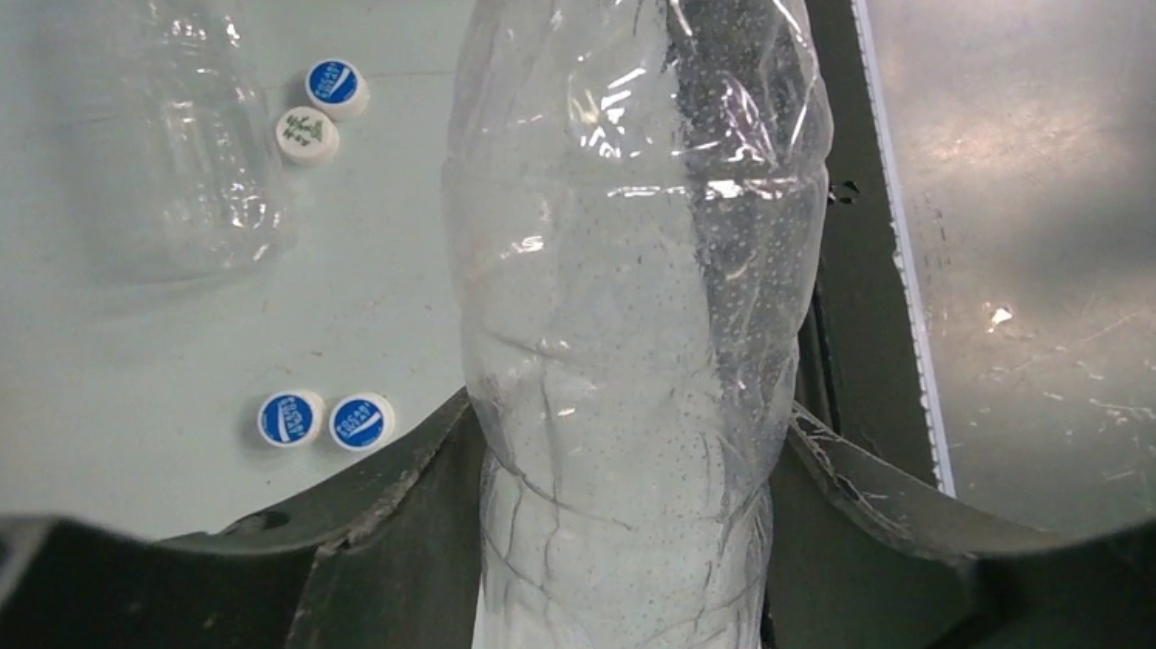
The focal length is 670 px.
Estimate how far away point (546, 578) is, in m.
0.118
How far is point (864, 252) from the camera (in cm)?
40.9
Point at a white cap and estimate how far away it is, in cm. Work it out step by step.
Pixel: (337, 88)
Endpoints: (313, 105), (360, 74)
Size in pixels = sqrt((360 - 313)^2 + (105 - 74)^2) = 56 px
Actual size ≈ 3.0 cm
Depth = focal length * actual size / size in pixels = 670 * 3.0 / 56 = 35.9 cm
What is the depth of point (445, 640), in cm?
9.6
